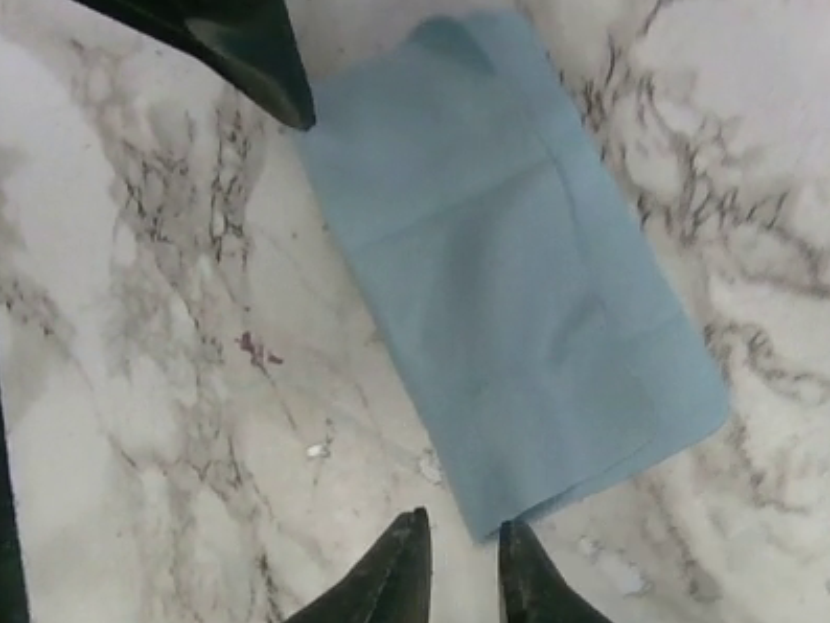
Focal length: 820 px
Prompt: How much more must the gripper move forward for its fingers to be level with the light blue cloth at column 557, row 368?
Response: Along the tool axis, the light blue cloth sits beyond the tool tip by 2.6 inches.

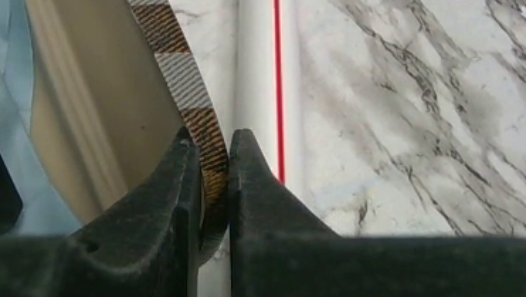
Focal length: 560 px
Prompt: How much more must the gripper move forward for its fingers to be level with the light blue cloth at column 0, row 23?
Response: Along the tool axis, the light blue cloth sits beyond the tool tip by 2.5 inches.

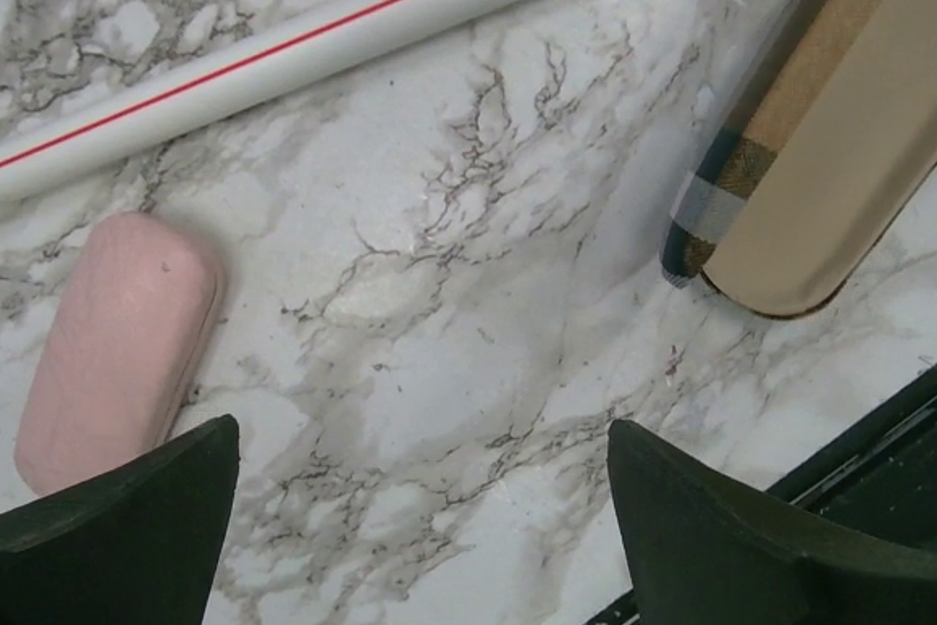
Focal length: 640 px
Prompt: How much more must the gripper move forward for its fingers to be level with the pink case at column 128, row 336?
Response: Along the tool axis, the pink case sits beyond the tool tip by 4.2 inches.

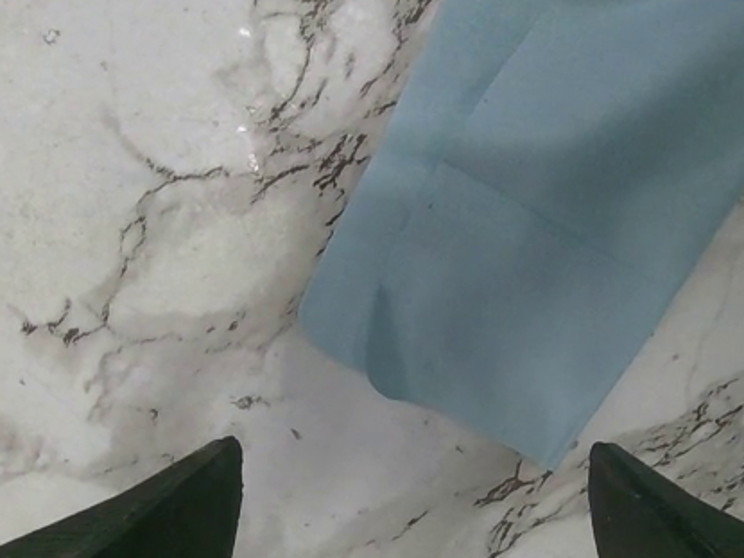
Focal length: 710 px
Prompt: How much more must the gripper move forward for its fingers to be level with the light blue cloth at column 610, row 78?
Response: Along the tool axis, the light blue cloth sits beyond the tool tip by 2.1 inches.

